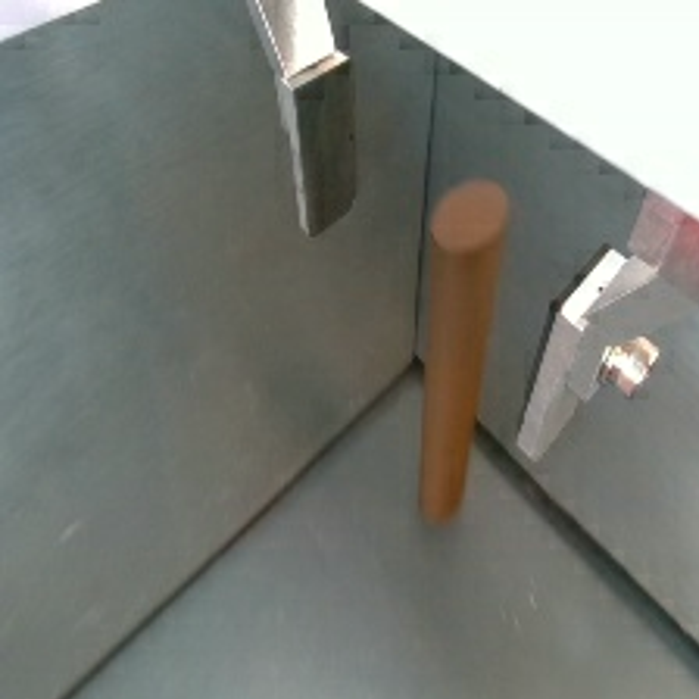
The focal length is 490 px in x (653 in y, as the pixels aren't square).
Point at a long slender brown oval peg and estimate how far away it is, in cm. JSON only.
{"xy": [469, 226], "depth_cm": 17.2}
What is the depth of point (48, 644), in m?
0.23
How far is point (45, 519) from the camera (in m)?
0.23
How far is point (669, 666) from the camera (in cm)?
24.5
